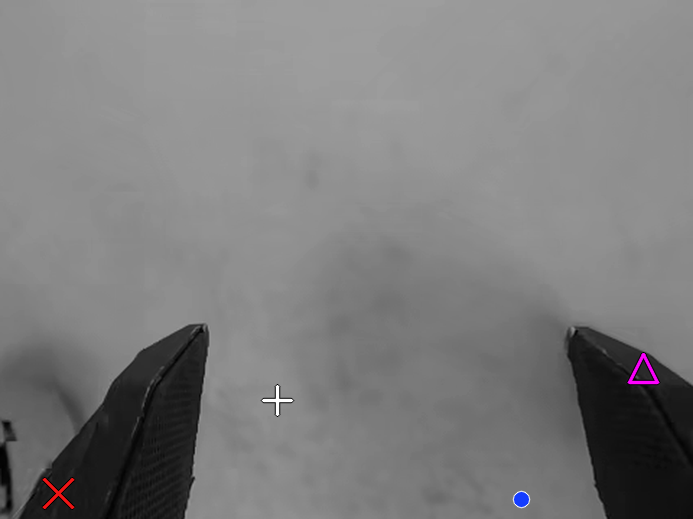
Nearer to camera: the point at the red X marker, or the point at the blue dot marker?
The point at the red X marker is closer.

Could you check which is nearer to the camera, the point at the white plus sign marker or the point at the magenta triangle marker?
The point at the magenta triangle marker is nearer.

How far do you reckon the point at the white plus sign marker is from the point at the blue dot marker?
I'd say 5.6 centimeters.

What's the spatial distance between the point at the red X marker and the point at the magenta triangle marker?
Just about 7.9 centimeters.

